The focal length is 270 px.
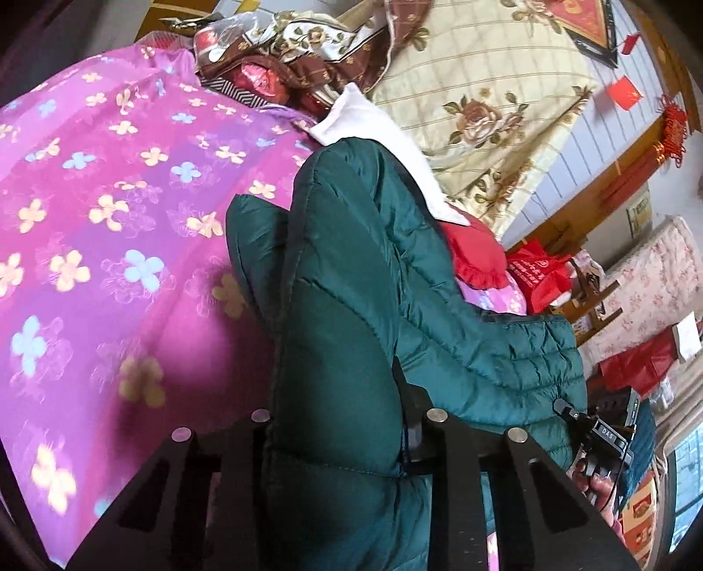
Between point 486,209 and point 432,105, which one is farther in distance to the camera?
point 486,209

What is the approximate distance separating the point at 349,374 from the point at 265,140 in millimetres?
453

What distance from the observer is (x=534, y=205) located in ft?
3.550

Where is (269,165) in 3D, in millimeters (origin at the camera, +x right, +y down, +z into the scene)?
(-124, -195, 361)

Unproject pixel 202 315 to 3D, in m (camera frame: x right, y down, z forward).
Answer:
(-0.118, 0.016, 0.190)

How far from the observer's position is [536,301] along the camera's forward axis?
1074 mm

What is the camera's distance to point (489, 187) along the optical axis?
0.869 m

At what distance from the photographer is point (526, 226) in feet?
3.888

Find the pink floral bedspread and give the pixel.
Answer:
[110, 210]

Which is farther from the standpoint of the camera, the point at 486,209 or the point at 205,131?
the point at 486,209

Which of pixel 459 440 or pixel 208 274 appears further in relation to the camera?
pixel 208 274

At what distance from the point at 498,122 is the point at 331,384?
98.6 cm

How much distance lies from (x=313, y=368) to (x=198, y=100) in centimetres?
53.9

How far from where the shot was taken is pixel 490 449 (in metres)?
0.063

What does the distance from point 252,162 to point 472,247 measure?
1.690 feet

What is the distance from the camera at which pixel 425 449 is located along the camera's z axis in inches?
2.81

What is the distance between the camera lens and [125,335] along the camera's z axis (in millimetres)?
139

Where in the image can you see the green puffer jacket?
(343,316)

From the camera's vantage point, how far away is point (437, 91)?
26.22 inches
